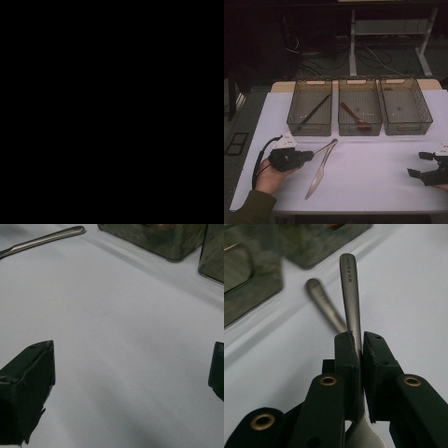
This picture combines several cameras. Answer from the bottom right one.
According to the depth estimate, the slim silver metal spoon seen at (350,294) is 12.0 centimeters from the camera.
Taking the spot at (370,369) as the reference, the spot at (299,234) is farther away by 11.0 centimeters.
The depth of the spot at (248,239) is 14.2 centimeters.
